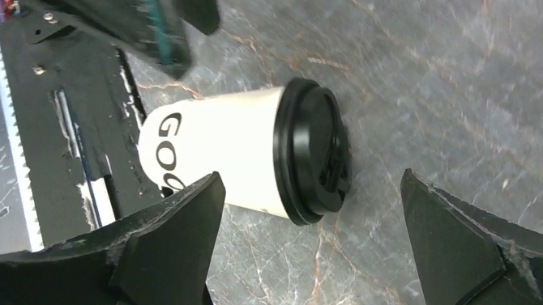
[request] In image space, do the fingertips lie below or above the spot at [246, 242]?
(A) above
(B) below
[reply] (A) above
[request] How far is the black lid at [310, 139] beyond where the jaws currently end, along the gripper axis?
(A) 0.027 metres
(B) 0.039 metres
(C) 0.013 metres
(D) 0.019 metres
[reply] (B) 0.039 metres
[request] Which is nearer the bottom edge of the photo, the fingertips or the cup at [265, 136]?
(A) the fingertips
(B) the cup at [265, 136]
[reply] (A) the fingertips
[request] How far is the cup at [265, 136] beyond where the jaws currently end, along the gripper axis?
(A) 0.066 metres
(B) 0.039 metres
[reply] (B) 0.039 metres
